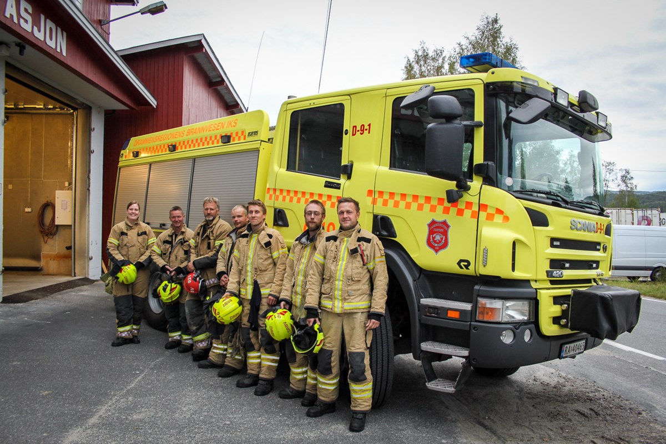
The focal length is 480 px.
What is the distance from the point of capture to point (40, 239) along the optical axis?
10.5 metres

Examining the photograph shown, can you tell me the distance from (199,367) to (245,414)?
1.37 metres

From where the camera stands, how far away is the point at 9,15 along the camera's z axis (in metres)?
6.30

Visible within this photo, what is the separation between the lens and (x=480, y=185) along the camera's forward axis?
345cm

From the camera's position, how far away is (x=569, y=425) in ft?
12.4

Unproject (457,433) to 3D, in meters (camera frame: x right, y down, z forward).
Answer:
(0.91, 1.55, 3.56)

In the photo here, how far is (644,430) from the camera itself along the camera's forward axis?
3.69 meters

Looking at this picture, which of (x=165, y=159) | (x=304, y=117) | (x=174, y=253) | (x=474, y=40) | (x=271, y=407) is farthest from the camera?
(x=474, y=40)

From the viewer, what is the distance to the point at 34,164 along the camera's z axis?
417 inches

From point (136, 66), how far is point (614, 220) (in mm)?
23575

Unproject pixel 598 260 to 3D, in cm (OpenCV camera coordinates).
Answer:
(213, 31, 390)

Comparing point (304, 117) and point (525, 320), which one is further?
point (304, 117)

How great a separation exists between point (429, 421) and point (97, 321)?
5.07m

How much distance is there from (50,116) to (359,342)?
9878 millimetres

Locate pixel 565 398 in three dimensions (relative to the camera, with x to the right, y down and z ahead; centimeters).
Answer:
(211, 160, 440)

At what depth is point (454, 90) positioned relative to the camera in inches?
145

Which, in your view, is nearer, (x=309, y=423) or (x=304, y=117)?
(x=309, y=423)

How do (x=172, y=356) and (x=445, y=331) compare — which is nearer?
(x=445, y=331)

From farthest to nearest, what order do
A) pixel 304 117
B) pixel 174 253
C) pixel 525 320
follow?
pixel 174 253, pixel 304 117, pixel 525 320

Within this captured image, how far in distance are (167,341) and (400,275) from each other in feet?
12.0

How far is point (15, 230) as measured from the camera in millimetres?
10758

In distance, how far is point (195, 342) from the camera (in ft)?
17.4

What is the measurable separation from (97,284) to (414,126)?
26.6 feet
